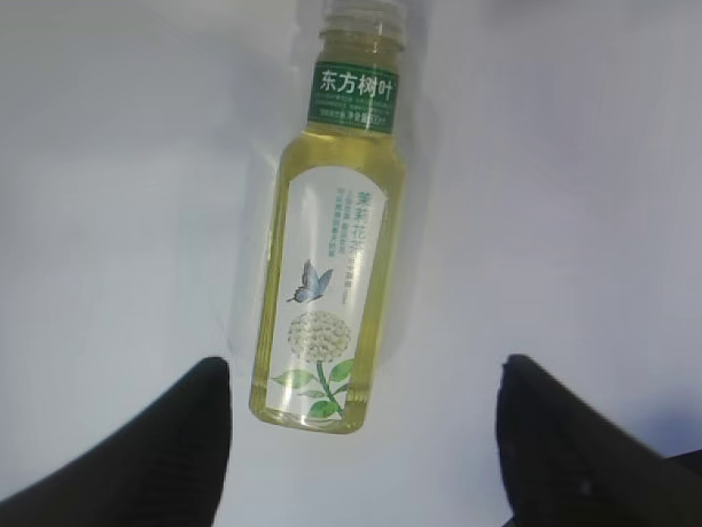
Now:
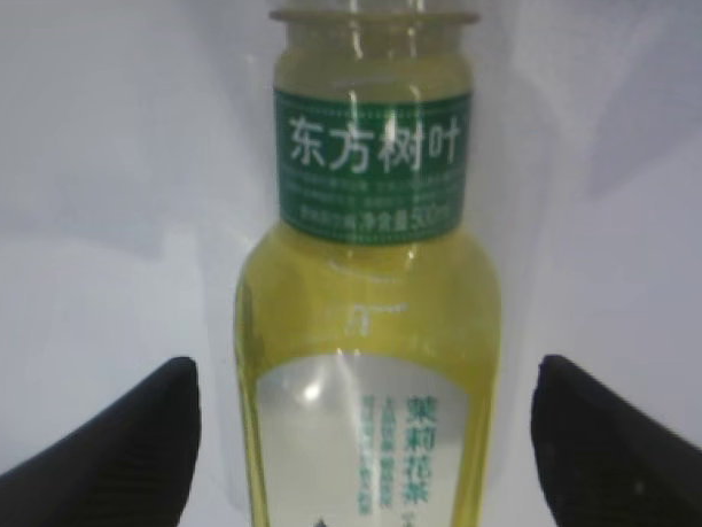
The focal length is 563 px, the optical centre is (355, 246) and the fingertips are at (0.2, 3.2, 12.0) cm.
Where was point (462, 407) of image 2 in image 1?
[382, 203]
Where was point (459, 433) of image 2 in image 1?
[380, 218]
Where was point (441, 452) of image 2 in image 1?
[370, 225]
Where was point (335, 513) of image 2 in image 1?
[316, 255]
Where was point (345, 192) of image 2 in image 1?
[342, 101]
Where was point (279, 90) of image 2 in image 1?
[318, 62]
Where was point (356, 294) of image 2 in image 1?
[341, 145]
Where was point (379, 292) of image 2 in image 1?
[351, 145]
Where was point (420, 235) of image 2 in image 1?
[371, 127]
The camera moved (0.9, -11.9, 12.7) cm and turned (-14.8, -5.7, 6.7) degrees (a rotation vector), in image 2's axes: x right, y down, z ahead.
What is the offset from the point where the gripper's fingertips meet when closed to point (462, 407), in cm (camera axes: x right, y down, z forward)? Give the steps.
Same point in image 1: (382, 203)
Lens distortion: small
Corrected for the turn = (382, 203) rotated by (14.8, 5.7, -6.7) degrees = (427, 43)
Disparity in y = 43 - 407 = -364 px
Pixels from centre = 43 - 246 = -203 px
Depth = (focal length × move down - pixels from centre × move ahead) / disparity = (563 × (-11.9) - (-203) × 12.7) / (-364) = (-6699.7 - (-2578.1)) / (-364) = -4121.6 / (-364) = 11.3 cm
Right of the camera = (x - centre x) × depth / focal length = (462 - 355) × 11.3 / 563 = 2.1 cm
Down from the camera = (y - centre y) × depth / focal length = (407 - 246) × 11.3 / 563 = 3.2 cm
Offset = (right, down, depth) - fingertips = (2.1, 3.2, 11.3) - (0.2, 3.2, 12.0) = (1.9, 0.0, -0.7) cm
Between the fingers? yes
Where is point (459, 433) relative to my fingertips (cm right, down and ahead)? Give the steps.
Same point in image 1: (380, 218)
Lens distortion: small
Corrected for the turn = (380, 218) rotated by (14.8, 5.7, -6.7) degrees = (427, 60)
Disparity in y = 60 - 433 = -373 px
Pixels from centre = 60 - 246 = -186 px
Depth = (focal length × move down - pixels from centre × move ahead) / disparity = (563 × (-11.9) - (-186) × 12.7) / (-373) = (-6699.7 - (-2362.2)) / (-373) = -4337.5 / (-373) = 11.6 cm
Right of the camera = (x - centre x) × depth / focal length = (459 - 355) × 11.6 / 563 = 2.1 cm
Down from the camera = (y - centre y) × depth / focal length = (433 - 246) × 11.6 / 563 = 3.9 cm
Offset = (right, down, depth) - fingertips = (2.1, 3.9, 11.6) - (0.2, 3.2, 12.0) = (1.9, 0.7, -0.4) cm
Between the fingers? yes
